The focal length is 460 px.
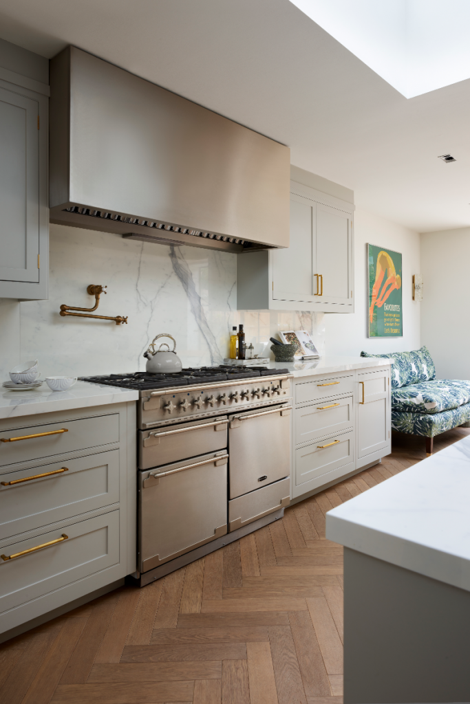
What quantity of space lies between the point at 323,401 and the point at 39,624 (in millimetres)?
2113

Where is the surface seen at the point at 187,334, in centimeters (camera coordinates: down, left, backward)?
(-12, 32, -306)

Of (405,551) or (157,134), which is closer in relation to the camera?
(405,551)

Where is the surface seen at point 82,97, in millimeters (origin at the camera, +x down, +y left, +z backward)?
(-1122, 669, -2006)

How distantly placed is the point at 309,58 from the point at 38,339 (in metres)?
1.90

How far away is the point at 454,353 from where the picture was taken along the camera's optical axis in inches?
239

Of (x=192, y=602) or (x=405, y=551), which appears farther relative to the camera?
(x=192, y=602)

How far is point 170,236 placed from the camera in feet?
9.11

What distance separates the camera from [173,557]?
222 cm

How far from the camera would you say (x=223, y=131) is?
2.67 meters

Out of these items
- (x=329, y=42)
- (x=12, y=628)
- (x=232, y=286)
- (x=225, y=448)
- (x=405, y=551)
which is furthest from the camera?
(x=232, y=286)

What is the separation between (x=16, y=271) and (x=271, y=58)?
153cm

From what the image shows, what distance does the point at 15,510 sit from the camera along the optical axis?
1693mm

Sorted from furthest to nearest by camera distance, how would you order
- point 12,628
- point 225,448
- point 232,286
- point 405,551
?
point 232,286
point 225,448
point 12,628
point 405,551

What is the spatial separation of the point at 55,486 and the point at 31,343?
82 centimetres

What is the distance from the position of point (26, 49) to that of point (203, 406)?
1826 millimetres

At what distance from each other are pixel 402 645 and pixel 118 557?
1703 millimetres

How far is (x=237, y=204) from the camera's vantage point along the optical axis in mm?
2773

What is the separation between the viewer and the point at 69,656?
1665mm

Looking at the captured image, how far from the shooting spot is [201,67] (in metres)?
2.20

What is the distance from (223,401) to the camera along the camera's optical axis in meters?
2.45

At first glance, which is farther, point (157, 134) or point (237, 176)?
point (237, 176)

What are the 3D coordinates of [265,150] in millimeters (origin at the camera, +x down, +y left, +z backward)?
(-1305, -196, -2955)
